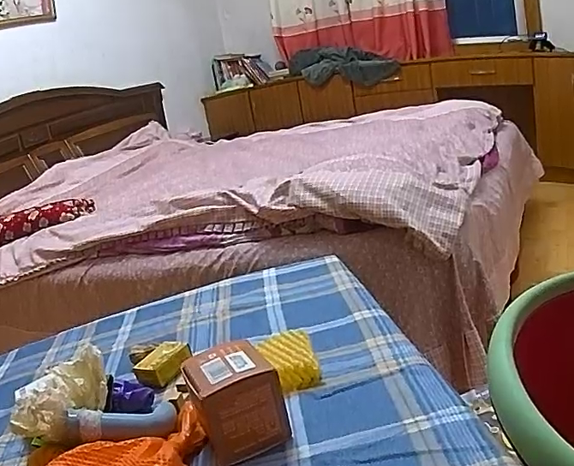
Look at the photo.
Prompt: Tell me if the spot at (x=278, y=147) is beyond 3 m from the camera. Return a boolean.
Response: false

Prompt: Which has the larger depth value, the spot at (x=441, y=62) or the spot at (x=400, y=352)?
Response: the spot at (x=441, y=62)

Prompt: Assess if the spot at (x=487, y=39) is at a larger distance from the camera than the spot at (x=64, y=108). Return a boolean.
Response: true

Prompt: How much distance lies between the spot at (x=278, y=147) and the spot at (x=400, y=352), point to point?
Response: ~1.69 m

